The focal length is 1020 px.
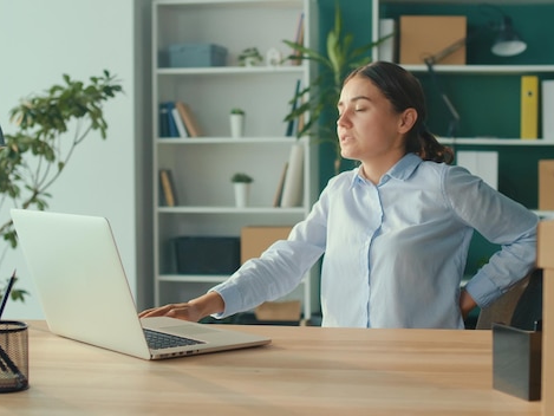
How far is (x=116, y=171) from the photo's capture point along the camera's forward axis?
523cm

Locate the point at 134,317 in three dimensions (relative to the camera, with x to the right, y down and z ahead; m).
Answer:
(-0.24, 0.18, 1.72)

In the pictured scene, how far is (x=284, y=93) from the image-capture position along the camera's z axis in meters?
5.48

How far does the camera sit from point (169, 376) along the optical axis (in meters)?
1.64

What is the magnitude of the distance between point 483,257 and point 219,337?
3.57 m

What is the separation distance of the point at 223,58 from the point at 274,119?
42 centimetres

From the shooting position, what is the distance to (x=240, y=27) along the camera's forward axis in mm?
5517

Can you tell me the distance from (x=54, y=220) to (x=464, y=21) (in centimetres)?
364

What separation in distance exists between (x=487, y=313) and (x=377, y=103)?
0.63m

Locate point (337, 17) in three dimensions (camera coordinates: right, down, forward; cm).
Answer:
(30, -94, 504)

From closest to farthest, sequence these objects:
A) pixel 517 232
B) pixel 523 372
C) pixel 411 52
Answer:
pixel 523 372 < pixel 517 232 < pixel 411 52

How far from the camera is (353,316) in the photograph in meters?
2.57

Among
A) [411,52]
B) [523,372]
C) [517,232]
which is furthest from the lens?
[411,52]

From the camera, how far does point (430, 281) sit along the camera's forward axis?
2.53 m

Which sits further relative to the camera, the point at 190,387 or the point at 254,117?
the point at 254,117

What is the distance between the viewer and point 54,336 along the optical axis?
2.05 metres

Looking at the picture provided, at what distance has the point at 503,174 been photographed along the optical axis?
537cm

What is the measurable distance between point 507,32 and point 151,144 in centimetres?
193

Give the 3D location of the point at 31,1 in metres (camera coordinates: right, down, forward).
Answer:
(-1.27, -1.06, 5.26)

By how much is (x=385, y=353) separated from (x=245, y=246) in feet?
11.3

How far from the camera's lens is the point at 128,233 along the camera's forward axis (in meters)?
5.22

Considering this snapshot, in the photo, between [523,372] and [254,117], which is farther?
[254,117]

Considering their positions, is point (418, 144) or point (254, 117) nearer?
point (418, 144)
